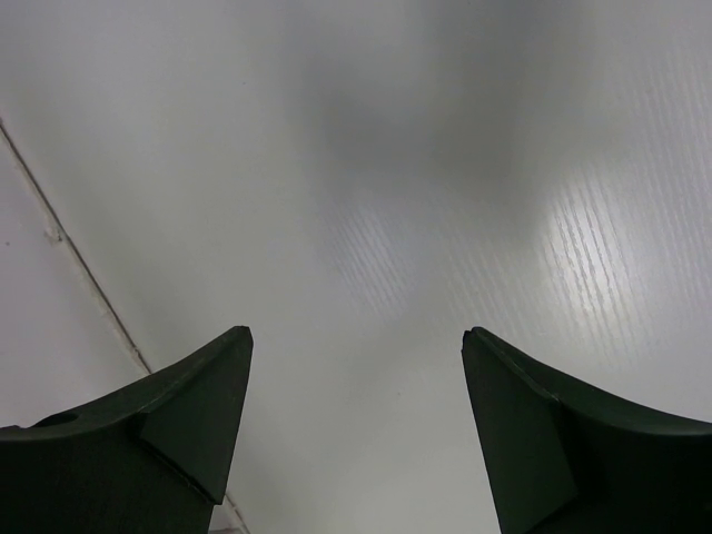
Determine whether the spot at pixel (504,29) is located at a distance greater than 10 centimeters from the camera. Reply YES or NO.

YES

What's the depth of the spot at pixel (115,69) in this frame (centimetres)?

The spot at pixel (115,69) sits about 26.3 centimeters away.

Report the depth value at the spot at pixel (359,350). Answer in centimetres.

Close to 28.1 centimeters.

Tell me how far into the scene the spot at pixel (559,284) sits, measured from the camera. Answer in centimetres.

Looks like 22.7 centimeters.

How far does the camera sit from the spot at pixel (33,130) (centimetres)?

30.0 centimeters.

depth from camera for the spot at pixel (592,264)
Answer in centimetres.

I'd estimate 21.8 centimeters.

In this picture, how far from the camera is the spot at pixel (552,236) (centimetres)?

Its depth is about 22.0 centimeters.

